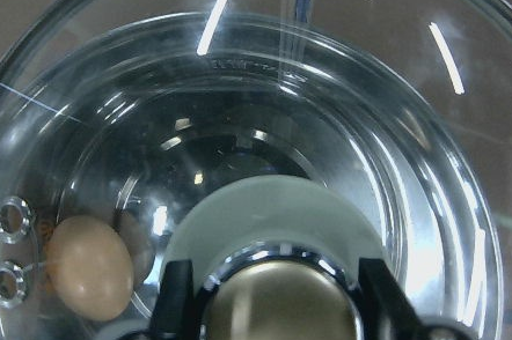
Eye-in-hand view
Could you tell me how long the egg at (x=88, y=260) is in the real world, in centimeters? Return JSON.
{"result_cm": 4.8}

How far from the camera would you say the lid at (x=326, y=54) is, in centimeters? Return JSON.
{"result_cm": 22.3}

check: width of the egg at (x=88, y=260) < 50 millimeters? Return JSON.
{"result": true}

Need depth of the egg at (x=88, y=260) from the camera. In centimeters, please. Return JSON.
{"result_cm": 23.0}

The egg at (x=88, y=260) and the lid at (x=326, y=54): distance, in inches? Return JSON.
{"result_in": 5.2}

